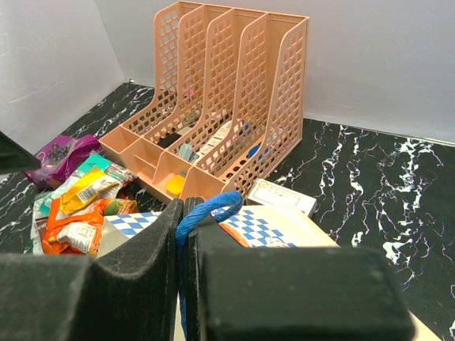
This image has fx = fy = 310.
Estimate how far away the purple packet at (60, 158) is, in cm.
68.2
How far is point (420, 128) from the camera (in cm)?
65.4
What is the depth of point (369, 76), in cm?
64.5
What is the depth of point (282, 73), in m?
0.529
